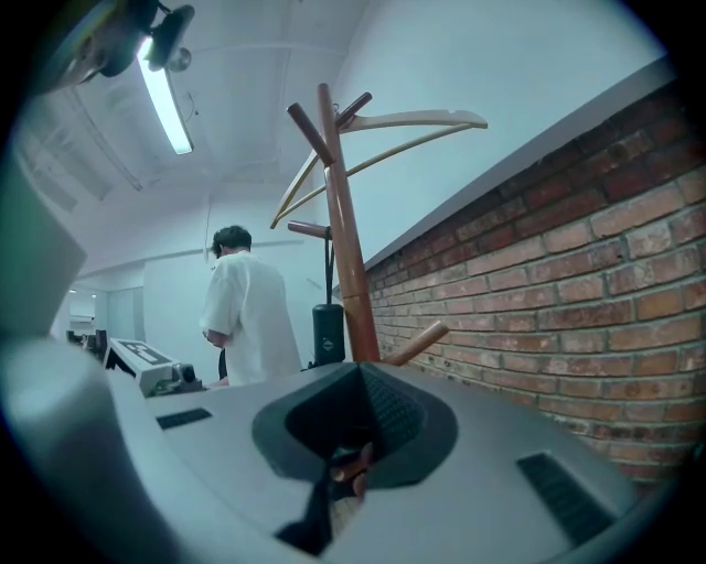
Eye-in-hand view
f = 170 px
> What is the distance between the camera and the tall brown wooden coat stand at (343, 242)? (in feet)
0.6 ft
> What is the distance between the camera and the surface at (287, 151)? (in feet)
5.5 ft
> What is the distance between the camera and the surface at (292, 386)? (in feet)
0.2 ft
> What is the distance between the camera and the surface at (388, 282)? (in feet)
3.1 ft
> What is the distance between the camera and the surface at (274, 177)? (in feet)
6.7 ft
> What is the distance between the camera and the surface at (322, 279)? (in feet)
6.6 ft
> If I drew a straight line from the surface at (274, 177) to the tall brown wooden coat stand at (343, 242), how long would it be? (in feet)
8.6 ft
